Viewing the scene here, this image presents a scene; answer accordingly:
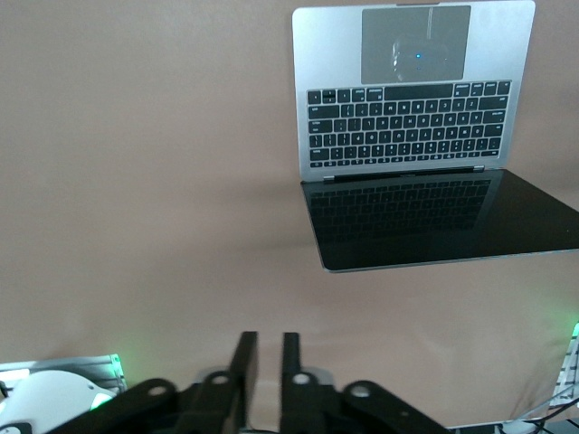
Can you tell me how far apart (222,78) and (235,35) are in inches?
2.02

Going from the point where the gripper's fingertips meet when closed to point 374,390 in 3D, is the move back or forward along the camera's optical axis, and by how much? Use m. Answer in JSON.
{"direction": "back", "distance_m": 0.055}

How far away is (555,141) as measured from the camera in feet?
1.65

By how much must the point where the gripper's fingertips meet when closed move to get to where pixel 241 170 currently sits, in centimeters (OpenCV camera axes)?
(-5.9, -13.1, 31.3)

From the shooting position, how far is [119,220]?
19.21 inches

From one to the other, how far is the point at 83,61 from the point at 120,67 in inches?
1.66

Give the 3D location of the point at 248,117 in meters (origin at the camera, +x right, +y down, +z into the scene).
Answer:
(-0.057, -0.133, 0.453)

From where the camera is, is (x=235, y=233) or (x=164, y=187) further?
(x=235, y=233)

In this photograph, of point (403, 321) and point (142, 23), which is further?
point (403, 321)

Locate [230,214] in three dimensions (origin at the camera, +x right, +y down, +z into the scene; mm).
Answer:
(-88, -9, 500)

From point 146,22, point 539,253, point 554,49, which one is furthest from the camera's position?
point 554,49

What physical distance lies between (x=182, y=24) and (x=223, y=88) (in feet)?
0.27

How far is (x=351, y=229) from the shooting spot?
0.37 meters

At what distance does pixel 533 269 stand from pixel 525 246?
0.32 m

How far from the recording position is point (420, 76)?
0.45m

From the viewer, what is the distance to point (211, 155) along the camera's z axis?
1.532ft

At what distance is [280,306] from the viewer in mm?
564

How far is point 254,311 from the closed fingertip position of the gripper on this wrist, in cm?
41.1

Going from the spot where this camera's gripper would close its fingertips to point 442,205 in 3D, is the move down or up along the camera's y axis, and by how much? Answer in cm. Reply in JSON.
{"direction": "up", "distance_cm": 8.0}

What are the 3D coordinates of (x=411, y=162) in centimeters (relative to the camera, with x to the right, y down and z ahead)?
(16.7, -8.2, 49.0)

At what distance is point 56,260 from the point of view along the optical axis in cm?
50.2

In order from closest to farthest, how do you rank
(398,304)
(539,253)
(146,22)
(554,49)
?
(539,253), (146,22), (554,49), (398,304)

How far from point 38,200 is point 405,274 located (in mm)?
545

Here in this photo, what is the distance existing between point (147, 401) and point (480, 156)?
1.714 ft

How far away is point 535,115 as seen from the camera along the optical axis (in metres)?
0.48

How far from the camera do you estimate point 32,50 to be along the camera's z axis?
0.40 m

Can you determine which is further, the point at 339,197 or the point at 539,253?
the point at 339,197
